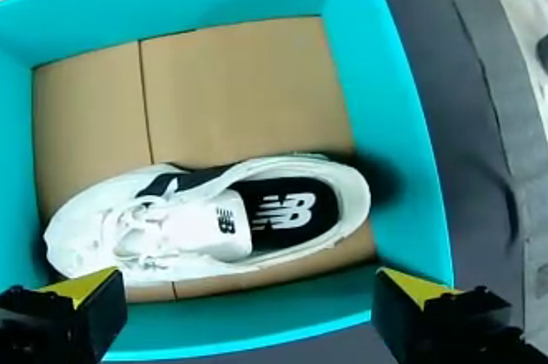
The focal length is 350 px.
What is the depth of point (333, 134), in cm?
35.6
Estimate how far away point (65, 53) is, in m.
0.350
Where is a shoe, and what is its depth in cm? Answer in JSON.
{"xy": [161, 224], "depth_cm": 25.7}
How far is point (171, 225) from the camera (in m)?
0.256
